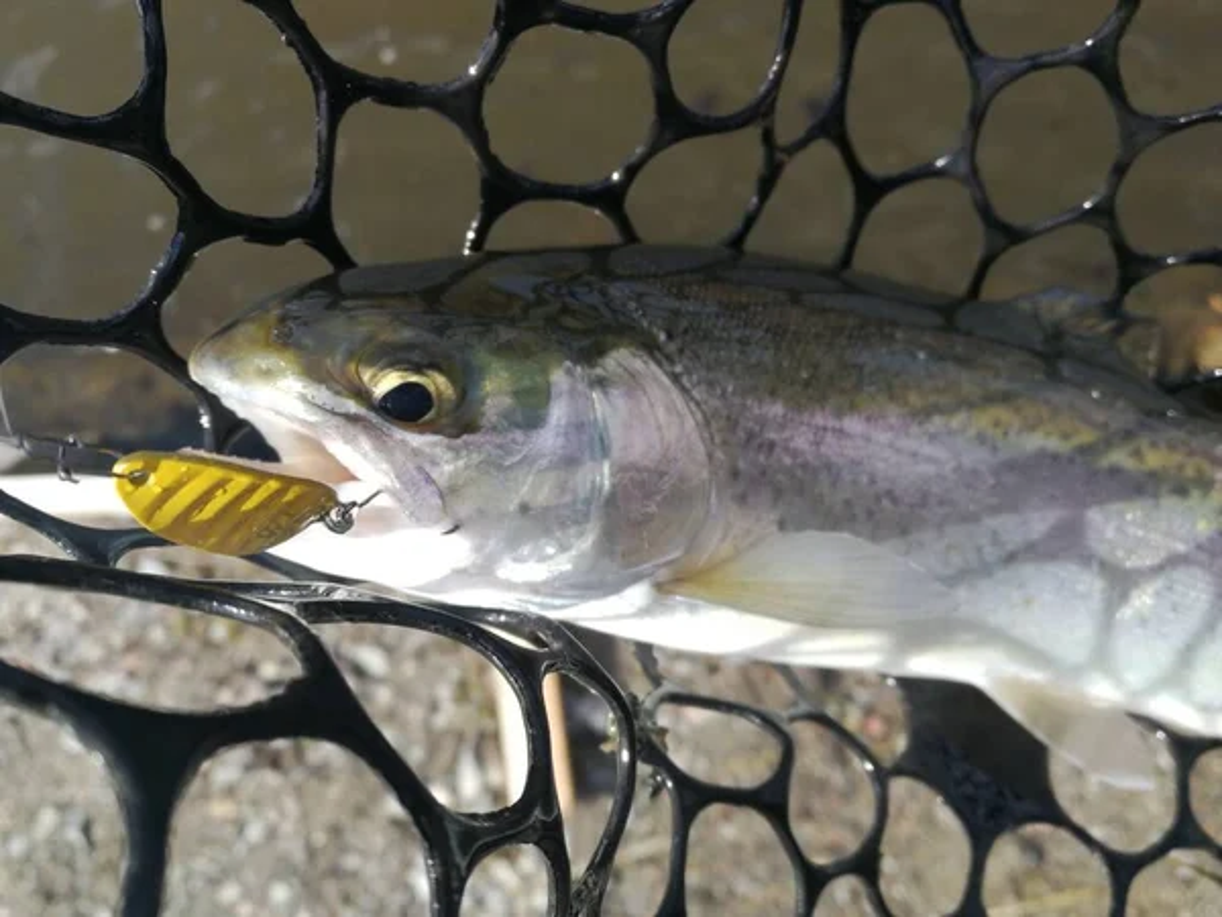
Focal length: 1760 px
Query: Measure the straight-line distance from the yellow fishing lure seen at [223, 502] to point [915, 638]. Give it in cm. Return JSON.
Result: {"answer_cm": 14.3}
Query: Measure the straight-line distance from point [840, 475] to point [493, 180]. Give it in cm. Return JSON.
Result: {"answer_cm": 8.8}
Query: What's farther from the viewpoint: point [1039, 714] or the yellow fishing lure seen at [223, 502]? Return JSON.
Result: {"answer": "point [1039, 714]"}
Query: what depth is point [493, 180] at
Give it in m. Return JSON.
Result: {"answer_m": 0.339}
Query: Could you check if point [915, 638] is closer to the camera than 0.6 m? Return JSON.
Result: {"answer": true}
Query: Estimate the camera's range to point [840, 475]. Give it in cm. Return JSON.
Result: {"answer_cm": 31.9}
